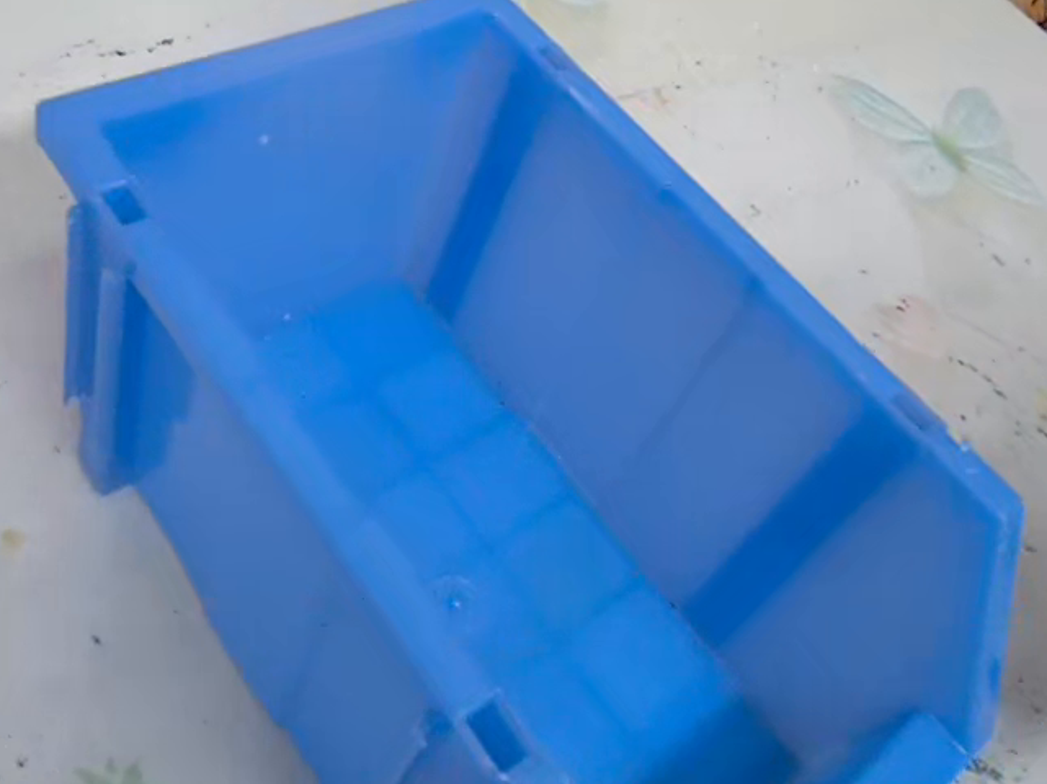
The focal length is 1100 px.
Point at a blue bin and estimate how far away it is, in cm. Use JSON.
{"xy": [598, 557], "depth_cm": 36.2}
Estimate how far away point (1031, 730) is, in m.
0.361
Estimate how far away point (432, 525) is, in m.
0.355
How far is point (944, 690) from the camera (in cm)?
28.6
